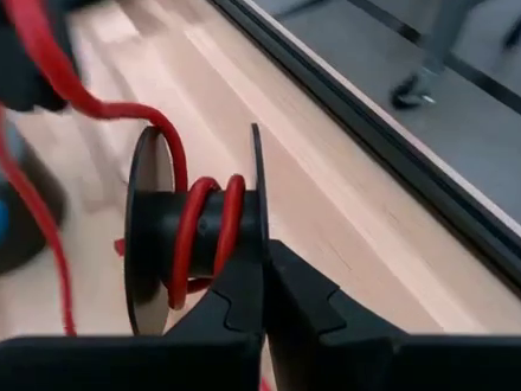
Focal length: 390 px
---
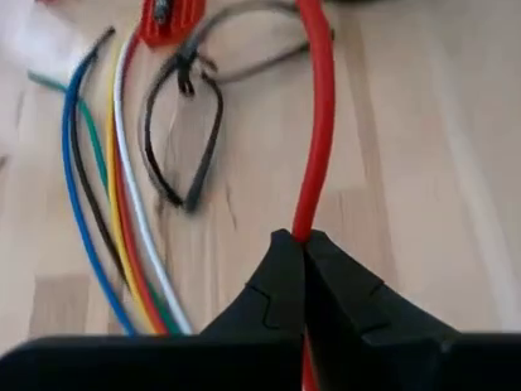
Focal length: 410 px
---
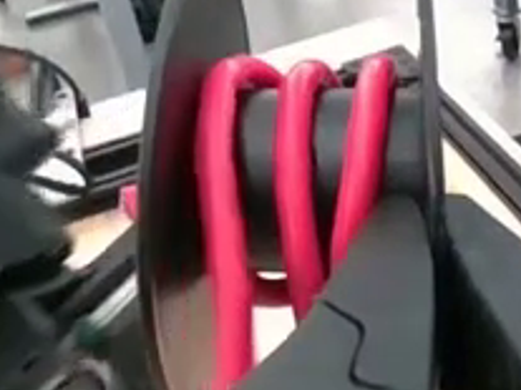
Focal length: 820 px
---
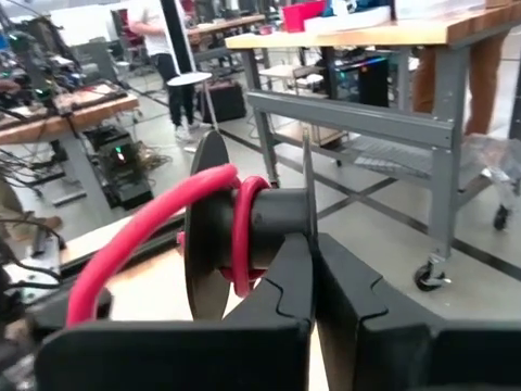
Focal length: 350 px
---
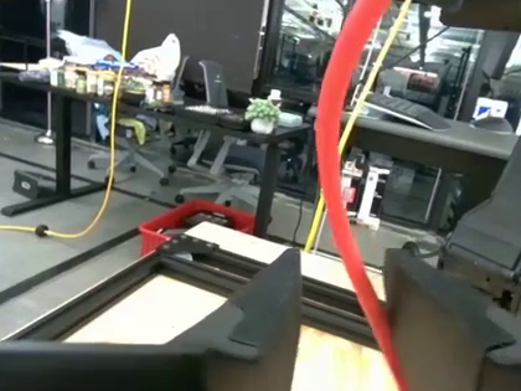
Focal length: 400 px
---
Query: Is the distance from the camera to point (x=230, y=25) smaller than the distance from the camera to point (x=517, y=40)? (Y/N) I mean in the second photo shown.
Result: N.
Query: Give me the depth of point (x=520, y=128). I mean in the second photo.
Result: Around 7.9 inches.
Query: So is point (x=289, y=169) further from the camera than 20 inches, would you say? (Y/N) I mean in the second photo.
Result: N.
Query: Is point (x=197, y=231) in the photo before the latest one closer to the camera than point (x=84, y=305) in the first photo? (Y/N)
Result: Y.
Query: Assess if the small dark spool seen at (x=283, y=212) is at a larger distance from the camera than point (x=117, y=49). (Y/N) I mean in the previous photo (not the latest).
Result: N.
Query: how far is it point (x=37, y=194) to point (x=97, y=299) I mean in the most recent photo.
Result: Around 98.0 inches.
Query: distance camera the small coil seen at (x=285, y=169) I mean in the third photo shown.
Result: Around 4.6 inches.
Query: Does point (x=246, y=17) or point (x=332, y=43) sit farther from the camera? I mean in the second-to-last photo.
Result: Point (x=246, y=17).
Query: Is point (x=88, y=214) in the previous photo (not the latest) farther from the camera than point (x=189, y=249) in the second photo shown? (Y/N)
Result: Y.
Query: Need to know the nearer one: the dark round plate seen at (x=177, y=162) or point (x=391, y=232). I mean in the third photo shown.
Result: Point (x=391, y=232).
